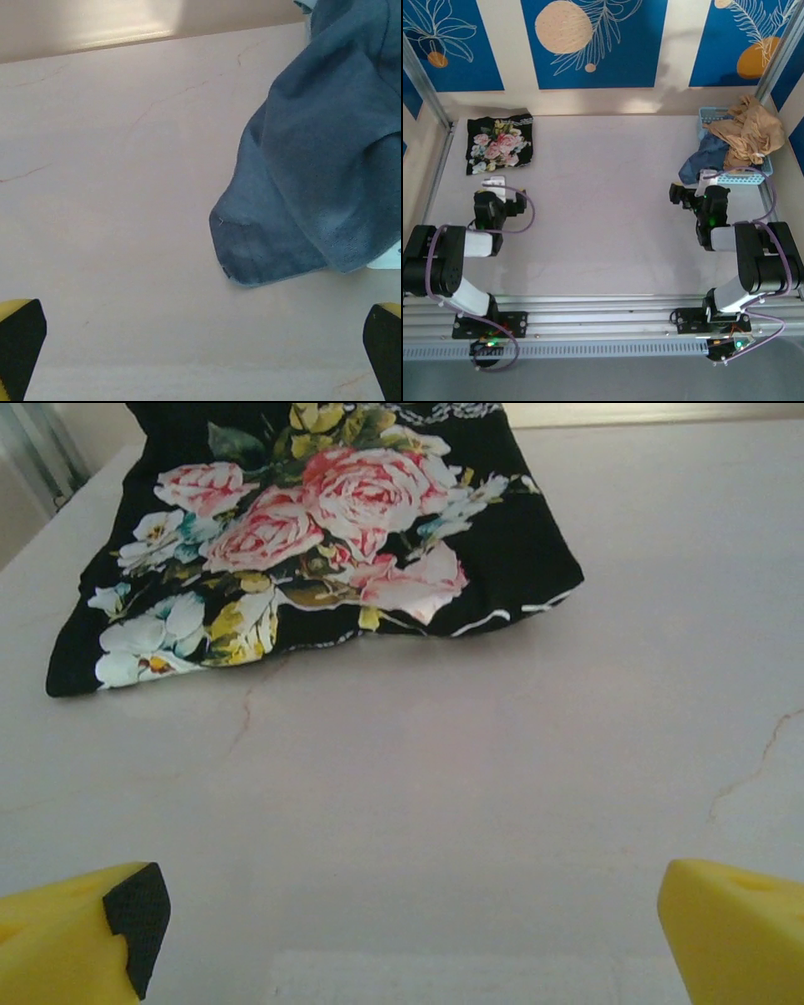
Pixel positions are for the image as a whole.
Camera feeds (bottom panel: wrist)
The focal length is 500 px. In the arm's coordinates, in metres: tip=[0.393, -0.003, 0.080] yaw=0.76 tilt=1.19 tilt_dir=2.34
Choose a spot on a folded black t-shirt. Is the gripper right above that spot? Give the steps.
Folded black t-shirt: pixel (314, 529)
Where the gripper would land: (418, 977)
Error right in the picture ~ -0.045 m
Error up in the picture ~ 0.186 m
Picture right, in the arm's axes = (cos(yaw), sin(yaw)) = (cos(0.76), sin(0.76)) = (0.725, 0.689)
Picture up, in the arm's axes = (-sin(yaw), cos(yaw)) = (-0.689, 0.725)
Move = error right * picture right + error up * picture up = -0.045 * (0.725, 0.689) + 0.186 * (-0.689, 0.725) = (-0.161, 0.104) m
New position = tip + move = (0.393, -0.003) + (-0.161, 0.104) = (0.232, 0.101) m
Distance to move = sqrt((-0.161)**2 + 0.104**2) = 0.192 m
Lined up (within 0.02 m)? 0.192 >= 0.02, so no
